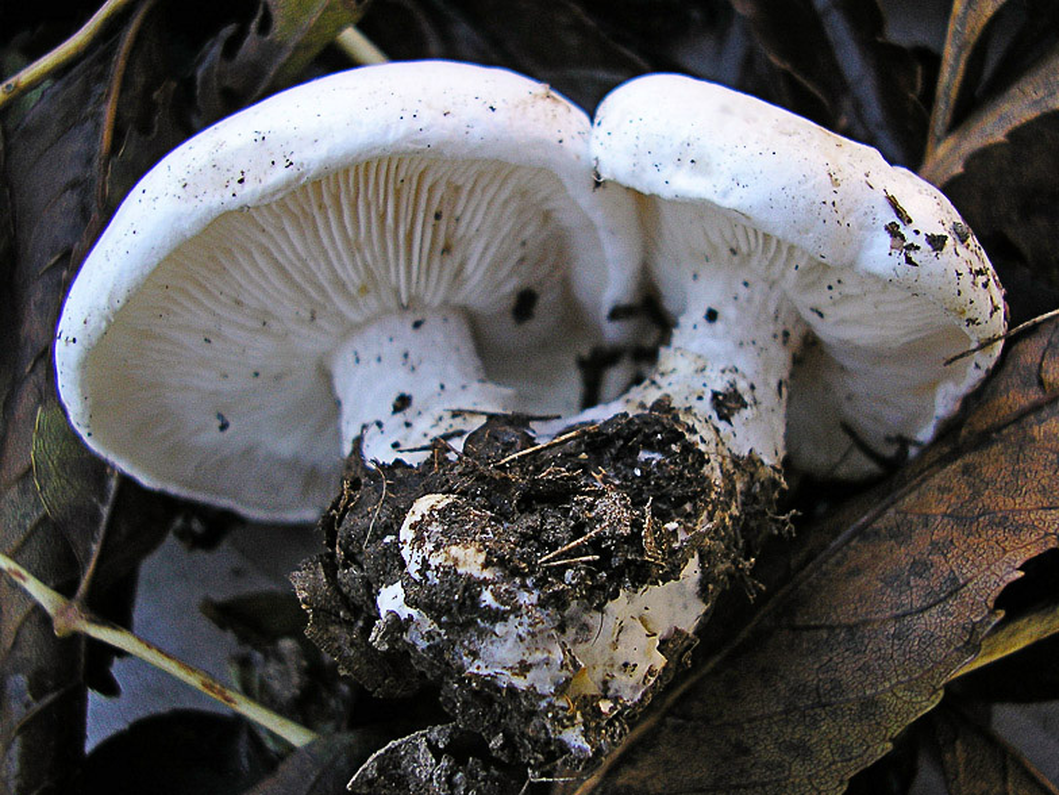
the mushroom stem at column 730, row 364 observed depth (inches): 6.0
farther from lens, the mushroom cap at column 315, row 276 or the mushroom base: mushroom cap
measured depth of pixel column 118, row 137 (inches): 6.1
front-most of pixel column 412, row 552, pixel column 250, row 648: pixel column 412, row 552
